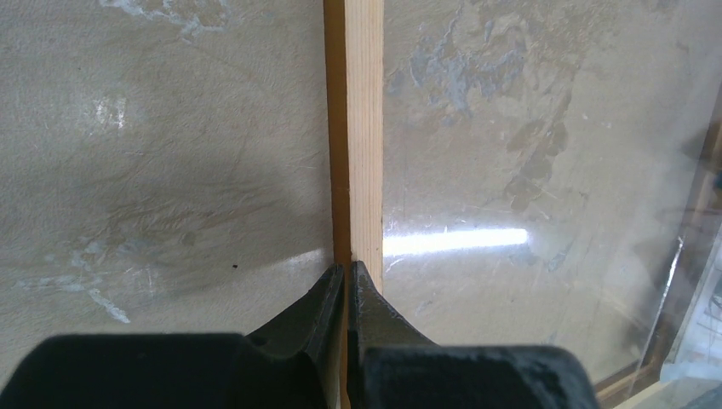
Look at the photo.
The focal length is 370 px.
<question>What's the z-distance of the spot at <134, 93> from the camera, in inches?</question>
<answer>4.6 inches.</answer>
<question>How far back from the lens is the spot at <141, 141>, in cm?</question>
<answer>12.2 centimeters.</answer>
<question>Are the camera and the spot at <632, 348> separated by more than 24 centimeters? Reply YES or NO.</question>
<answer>YES.</answer>
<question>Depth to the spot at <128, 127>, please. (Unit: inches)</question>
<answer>4.7 inches.</answer>
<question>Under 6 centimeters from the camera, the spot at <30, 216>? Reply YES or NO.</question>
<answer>NO.</answer>
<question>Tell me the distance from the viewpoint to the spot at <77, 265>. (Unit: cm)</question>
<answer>12.4 centimeters.</answer>
